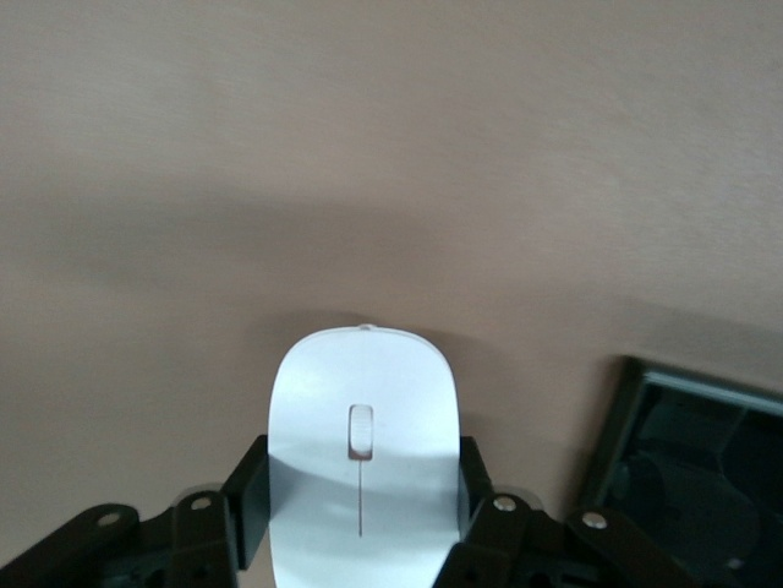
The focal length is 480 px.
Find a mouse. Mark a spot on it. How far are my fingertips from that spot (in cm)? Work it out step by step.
Where the fingertips would meet: at (365, 478), depth ≈ 16.4 cm
Mouse: at (365, 415), depth ≈ 13.4 cm
Ahead = object depth - fingertip depth = 13.4 - 16.4 = -3.0 cm
Right of the fingertips ≈ 0.2 cm
Down from the fingertips ≈ -2.9 cm
Total distance = √(ahead² + right² + down²) = √((-3.0)² + 0.2² + (-2.9)²) = 4.2 cm
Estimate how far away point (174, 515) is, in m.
0.112
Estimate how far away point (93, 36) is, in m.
0.161
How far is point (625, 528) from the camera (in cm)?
10.5
